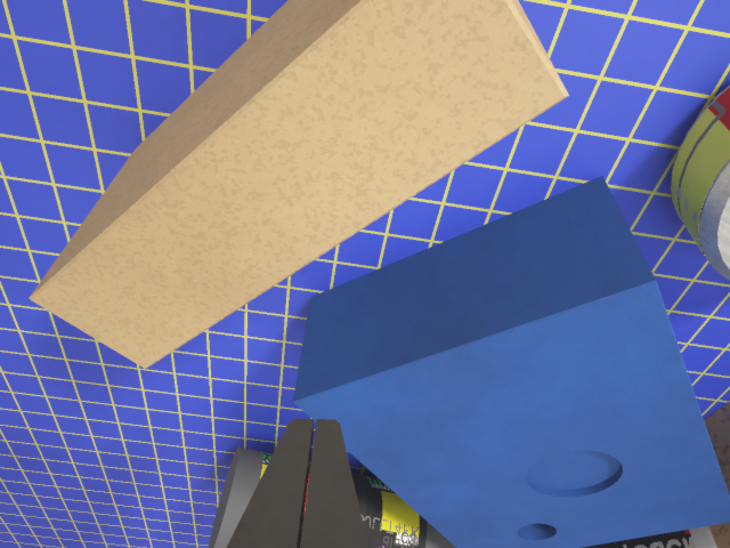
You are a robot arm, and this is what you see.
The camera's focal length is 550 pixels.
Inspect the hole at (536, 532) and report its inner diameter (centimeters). 2.0 cm
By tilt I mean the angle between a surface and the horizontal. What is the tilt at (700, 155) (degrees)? 90 degrees
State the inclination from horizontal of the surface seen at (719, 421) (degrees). 90 degrees
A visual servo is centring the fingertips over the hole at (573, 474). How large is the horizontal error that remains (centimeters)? 15.4 cm
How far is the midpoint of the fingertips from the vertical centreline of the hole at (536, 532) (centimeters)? 20.1 cm
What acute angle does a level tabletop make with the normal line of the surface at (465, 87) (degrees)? 90 degrees
